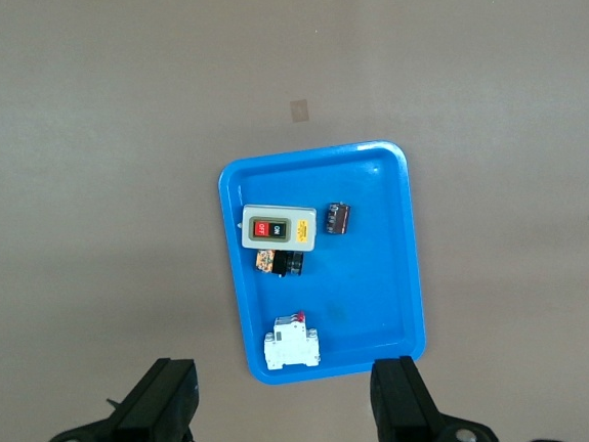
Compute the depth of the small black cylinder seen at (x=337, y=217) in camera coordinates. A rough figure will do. 55cm.
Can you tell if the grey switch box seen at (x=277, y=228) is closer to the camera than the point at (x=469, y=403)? Yes.
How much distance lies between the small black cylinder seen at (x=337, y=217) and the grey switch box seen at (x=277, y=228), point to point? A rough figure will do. 9cm.
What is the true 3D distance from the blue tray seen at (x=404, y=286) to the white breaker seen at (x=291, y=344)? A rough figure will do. 18cm.
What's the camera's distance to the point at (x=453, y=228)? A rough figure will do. 58cm.
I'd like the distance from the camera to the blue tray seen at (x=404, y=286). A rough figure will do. 58cm.
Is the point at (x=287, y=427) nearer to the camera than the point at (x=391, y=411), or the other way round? The point at (x=391, y=411).
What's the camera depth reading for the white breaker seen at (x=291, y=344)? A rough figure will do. 56cm.
